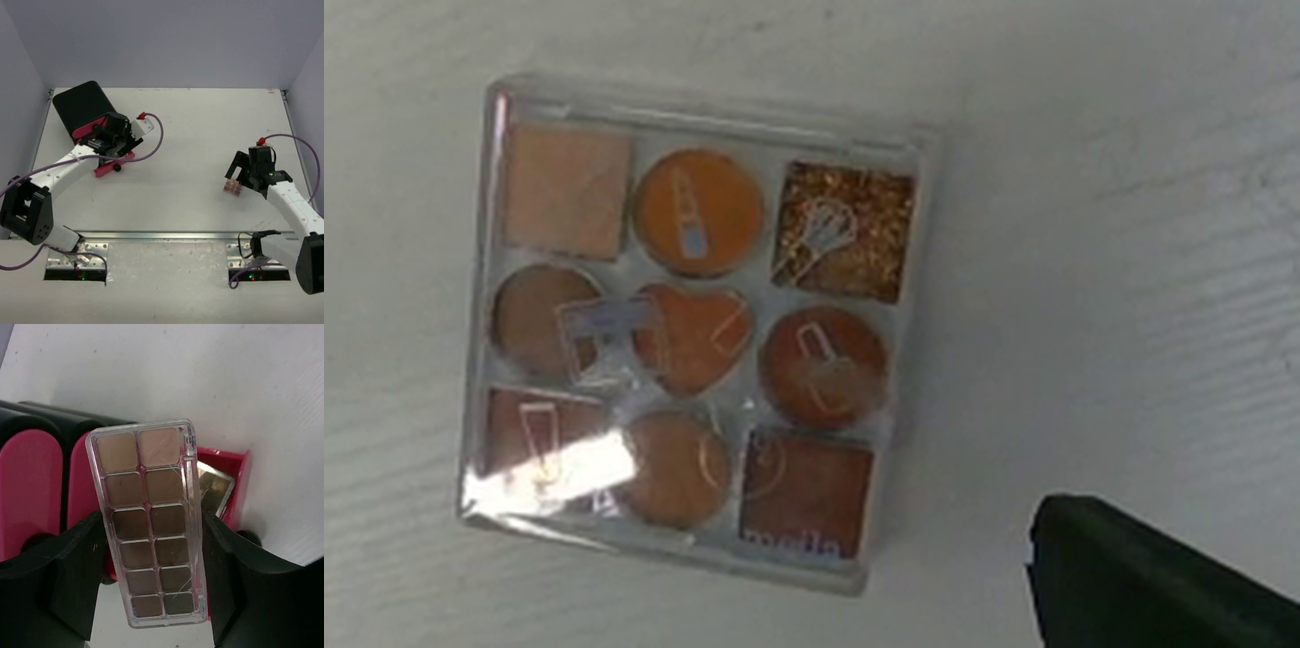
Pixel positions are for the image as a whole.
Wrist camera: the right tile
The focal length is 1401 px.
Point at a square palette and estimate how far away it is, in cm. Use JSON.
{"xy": [688, 334], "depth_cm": 20.7}
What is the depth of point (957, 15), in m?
0.193
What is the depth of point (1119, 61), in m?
0.190
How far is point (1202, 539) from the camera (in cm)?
20.4
